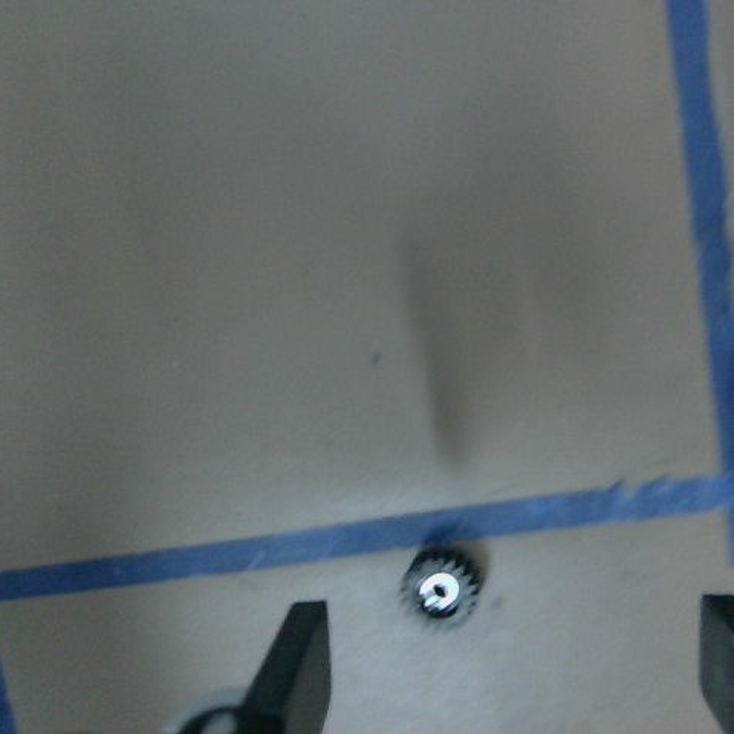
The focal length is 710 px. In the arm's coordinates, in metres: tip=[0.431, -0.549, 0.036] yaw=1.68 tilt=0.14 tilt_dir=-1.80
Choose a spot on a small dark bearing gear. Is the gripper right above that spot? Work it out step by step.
Small dark bearing gear: pixel (441, 584)
Spot straight below the gripper: (521, 560)
Error right in the image ≈ -0.023 m
Error up in the image ≈ -0.009 m
Image right, in the arm's axes = (cos(yaw), sin(yaw)) = (cos(1.68), sin(1.68)) = (-0.109, 0.994)
Image up, in the arm's axes = (-sin(yaw), cos(yaw)) = (-0.994, -0.109)
Move = error right × image right + error up × image up = -0.023 × (-0.109, 0.994) + (-0.009) × (-0.994, -0.109) = (0.011, -0.022) m
Goal = tip + move = (0.431, -0.549) + (0.011, -0.022) = (0.442, -0.571) m
Length of the move = √(0.011² + (-0.022)²) = 0.025 m
Lined up (within 0.02 m)? 0.025 ≥ 0.02, so no
